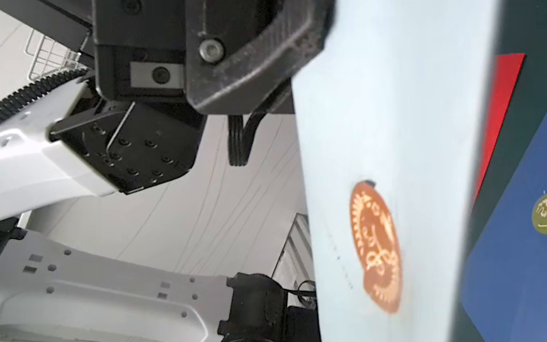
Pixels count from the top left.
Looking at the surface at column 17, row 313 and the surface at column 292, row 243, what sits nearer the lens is the surface at column 17, row 313.
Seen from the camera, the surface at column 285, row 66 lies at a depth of 13cm.
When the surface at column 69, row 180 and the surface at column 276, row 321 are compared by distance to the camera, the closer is the surface at column 69, row 180.
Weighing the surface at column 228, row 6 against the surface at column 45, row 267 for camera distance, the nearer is the surface at column 228, row 6.
